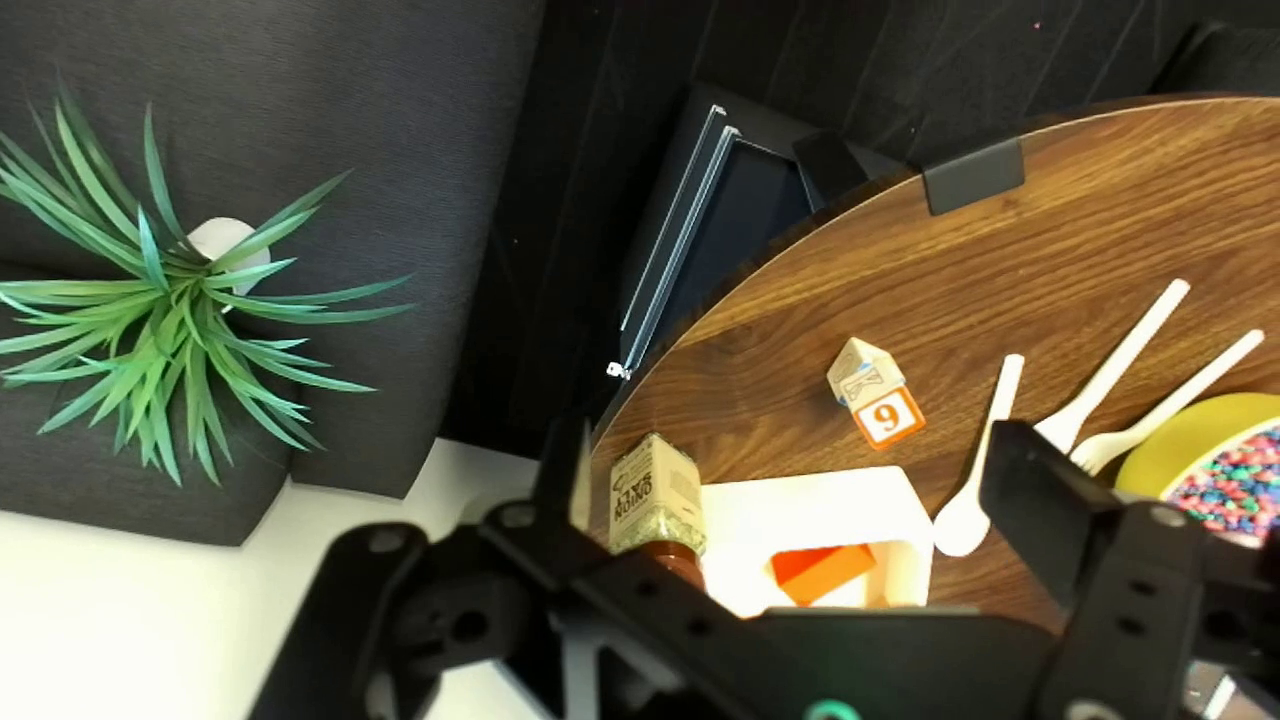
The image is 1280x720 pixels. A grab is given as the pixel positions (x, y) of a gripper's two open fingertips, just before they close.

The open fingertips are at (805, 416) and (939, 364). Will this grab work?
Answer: Yes

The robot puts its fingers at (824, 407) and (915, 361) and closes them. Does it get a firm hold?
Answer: Yes

